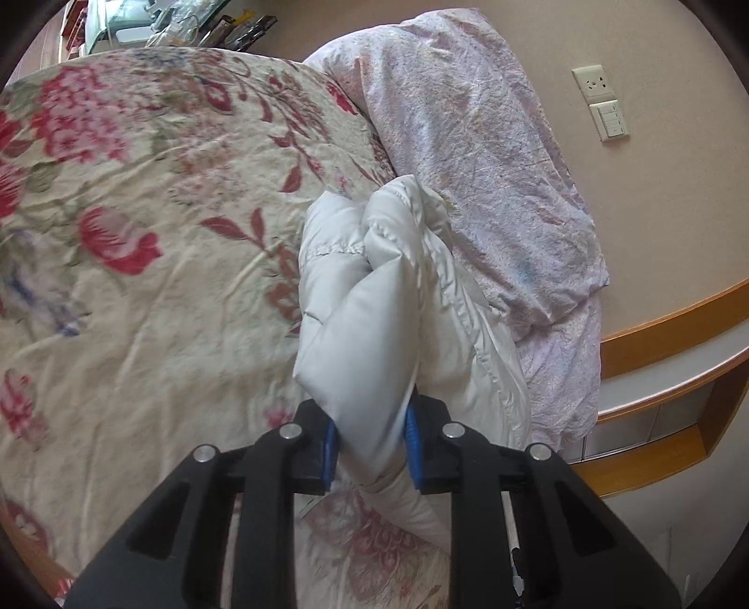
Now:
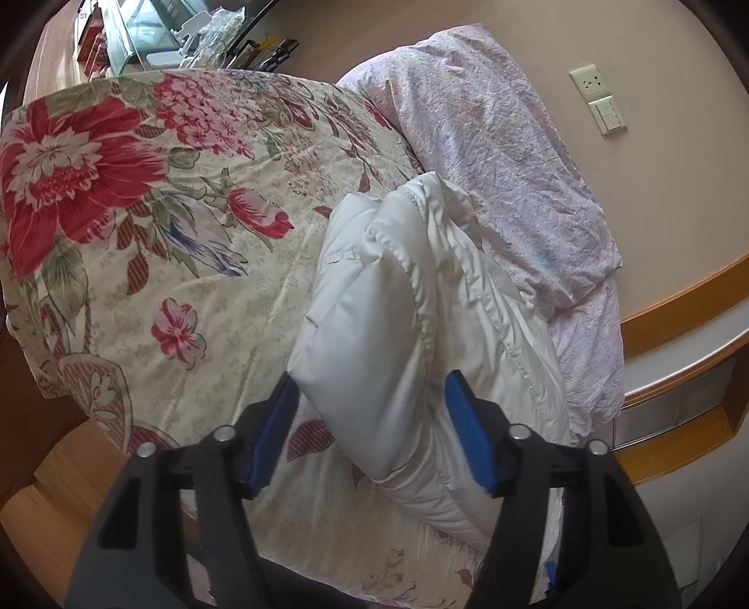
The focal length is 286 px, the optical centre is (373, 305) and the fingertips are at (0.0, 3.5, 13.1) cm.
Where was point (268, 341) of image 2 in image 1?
[113, 418]
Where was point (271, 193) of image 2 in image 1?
[139, 208]
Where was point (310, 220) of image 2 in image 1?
[191, 240]
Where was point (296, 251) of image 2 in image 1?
[159, 290]
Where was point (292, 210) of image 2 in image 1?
[167, 228]
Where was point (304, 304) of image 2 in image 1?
[165, 363]
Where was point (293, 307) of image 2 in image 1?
[146, 370]
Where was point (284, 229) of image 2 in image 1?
[147, 259]
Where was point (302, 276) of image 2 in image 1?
[164, 324]
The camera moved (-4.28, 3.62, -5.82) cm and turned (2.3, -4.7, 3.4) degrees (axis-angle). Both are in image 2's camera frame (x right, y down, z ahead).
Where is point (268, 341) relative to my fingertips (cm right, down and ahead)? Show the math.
Match in image 1: (113, 418)
Lens distortion: too large to triangulate
Depth ≈ 13.6 cm
Right of the camera ≈ -5.3 cm
Down from the camera ≈ 1.8 cm
Offset = (right, down, depth) - fingertips = (-5.3, 1.8, 13.6) - (0.0, 3.5, 13.1) = (-5.3, -1.7, 0.5) cm
Between the fingers? no
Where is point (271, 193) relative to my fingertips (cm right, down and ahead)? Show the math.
Match in image 1: (139, 208)
Lens distortion: too large to triangulate
Depth ≈ 16.9 cm
Right of the camera ≈ -6.7 cm
Down from the camera ≈ -7.3 cm
Offset = (right, down, depth) - fingertips = (-6.7, -7.3, 16.9) - (0.0, 3.5, 13.1) = (-6.7, -10.8, 3.8) cm
Between the fingers? no
